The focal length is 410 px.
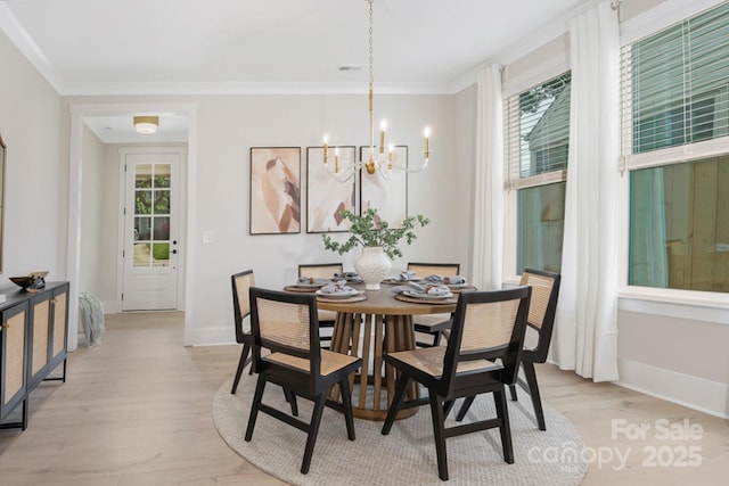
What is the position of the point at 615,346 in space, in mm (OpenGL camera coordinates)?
(1722, -711, -2799)

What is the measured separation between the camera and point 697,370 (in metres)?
2.44

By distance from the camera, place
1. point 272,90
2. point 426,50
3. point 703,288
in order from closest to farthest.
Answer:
point 703,288 < point 426,50 < point 272,90

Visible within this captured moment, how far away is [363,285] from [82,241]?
4286 millimetres

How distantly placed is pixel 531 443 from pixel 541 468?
9.1 inches

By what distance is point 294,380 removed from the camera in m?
1.86

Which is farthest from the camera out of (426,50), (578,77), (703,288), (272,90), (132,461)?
(272,90)

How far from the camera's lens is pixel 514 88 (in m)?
3.67

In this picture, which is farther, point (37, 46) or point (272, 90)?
point (272, 90)

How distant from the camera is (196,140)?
13.3 feet

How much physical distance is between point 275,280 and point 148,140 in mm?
3293

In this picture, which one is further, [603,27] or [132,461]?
[603,27]

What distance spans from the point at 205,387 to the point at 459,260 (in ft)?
8.83

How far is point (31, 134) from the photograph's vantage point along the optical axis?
3.34m

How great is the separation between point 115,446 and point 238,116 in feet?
10.2

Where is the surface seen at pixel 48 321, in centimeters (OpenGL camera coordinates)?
(-205, -51, -265)

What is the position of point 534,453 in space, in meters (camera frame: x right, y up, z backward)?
(0.82, -1.01, -1.96)

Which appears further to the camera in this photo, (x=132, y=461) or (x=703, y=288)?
(x=703, y=288)

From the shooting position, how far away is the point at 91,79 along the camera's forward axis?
391cm

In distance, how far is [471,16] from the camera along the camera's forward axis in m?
2.96

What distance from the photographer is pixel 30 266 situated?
3361 millimetres

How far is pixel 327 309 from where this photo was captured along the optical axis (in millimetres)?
2090

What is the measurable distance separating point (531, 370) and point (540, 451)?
0.40 metres
